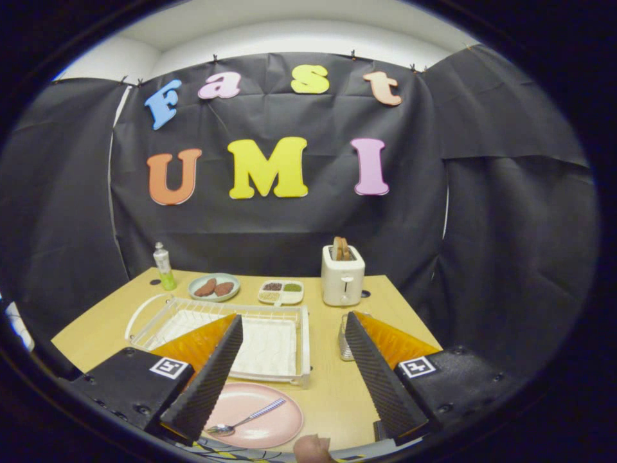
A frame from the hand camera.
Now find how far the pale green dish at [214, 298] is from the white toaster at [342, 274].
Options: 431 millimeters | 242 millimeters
431 millimeters
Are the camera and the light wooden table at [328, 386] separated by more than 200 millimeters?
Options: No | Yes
Yes
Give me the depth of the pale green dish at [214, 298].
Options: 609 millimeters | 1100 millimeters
609 millimeters
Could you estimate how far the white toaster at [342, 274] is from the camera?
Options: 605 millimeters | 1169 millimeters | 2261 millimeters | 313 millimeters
605 millimeters
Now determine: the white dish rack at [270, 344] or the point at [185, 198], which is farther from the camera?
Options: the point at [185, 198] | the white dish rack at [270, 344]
the point at [185, 198]
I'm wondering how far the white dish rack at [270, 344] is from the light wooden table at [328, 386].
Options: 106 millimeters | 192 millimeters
192 millimeters
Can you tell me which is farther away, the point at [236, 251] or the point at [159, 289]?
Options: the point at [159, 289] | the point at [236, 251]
the point at [236, 251]
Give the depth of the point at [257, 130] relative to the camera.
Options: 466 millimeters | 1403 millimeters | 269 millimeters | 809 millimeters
809 millimeters
